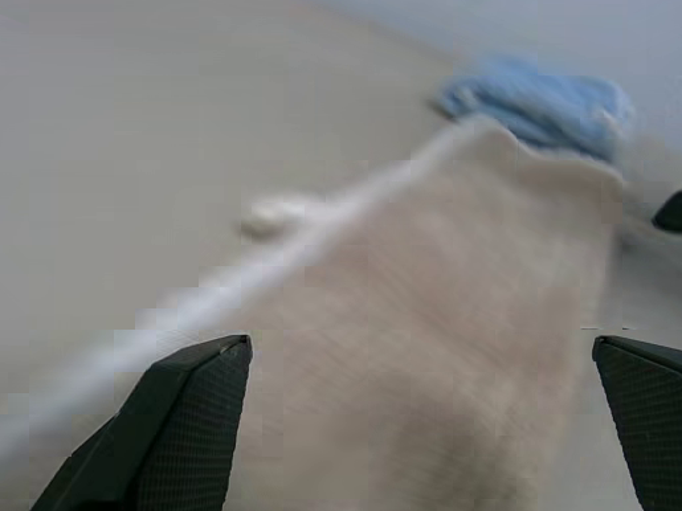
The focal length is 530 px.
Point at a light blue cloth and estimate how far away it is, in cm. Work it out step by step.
Position in the image: (582, 115)
Edge pixels: (448, 82), (629, 128)
Size in pixels = √((629 - 448)² + (128 - 82)²) = 187 px
Real size ≈ 15.6 cm
Distance = focal length · real size / size in pixels = 530 · 15.6 / 187 = 44.2 cm
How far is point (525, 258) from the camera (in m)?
0.258
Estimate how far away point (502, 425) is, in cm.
16.1
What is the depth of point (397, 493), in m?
0.130
